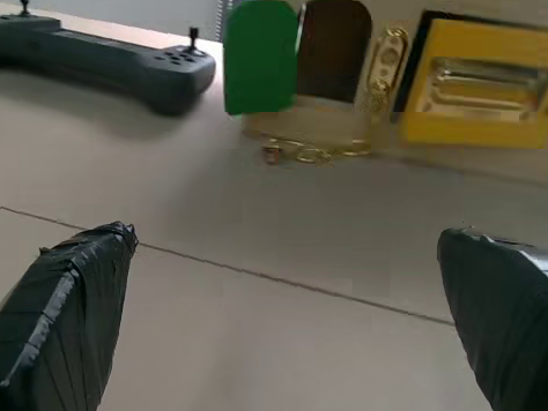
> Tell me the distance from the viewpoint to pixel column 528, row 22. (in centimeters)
26.1 cm.
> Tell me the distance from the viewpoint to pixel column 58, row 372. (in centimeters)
6.0 cm.
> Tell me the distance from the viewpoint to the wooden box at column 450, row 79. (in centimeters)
26.4 cm.
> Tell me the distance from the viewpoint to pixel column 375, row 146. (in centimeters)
30.4 cm.
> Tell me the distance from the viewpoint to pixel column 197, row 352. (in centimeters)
15.7 cm.
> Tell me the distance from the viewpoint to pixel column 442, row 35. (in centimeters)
25.1 cm.
